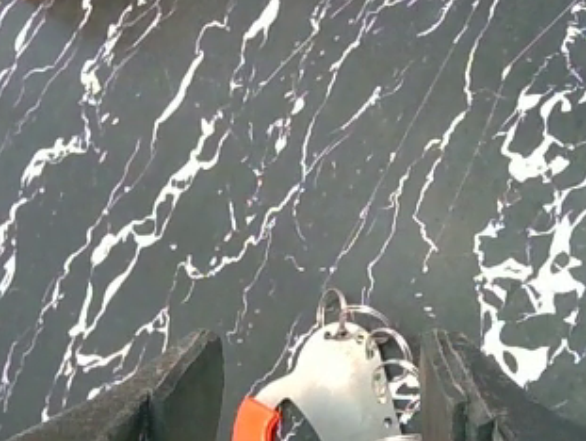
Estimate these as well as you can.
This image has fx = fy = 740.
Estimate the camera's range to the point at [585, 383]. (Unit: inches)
around 10.2 in
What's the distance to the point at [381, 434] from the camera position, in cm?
around 29.7 cm
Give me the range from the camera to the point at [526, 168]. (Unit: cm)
around 30.1 cm
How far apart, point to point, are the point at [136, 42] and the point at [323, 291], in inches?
around 9.4 in
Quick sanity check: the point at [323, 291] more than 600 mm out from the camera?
nope
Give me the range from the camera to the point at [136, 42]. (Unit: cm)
around 49.0 cm
